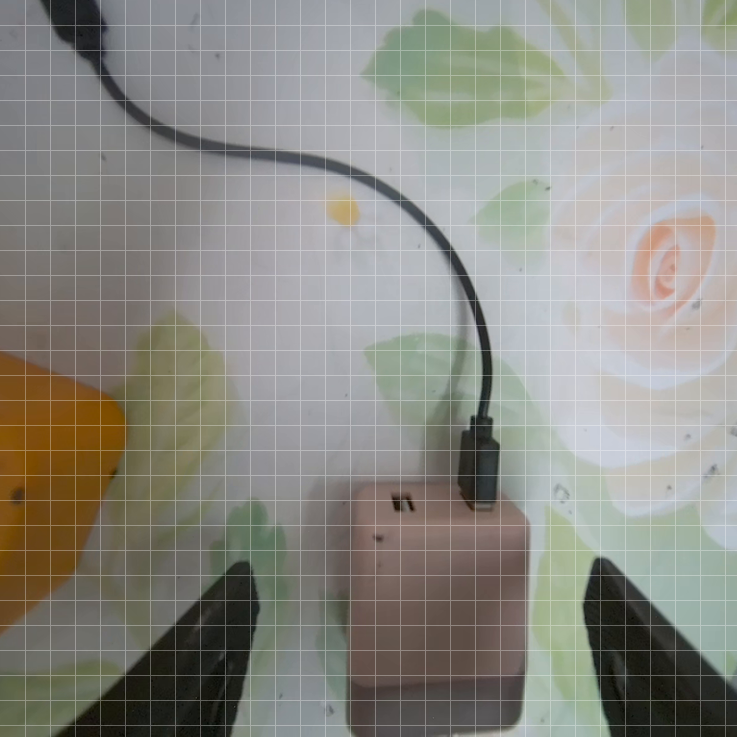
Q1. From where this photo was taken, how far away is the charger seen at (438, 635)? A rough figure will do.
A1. 0.09 m

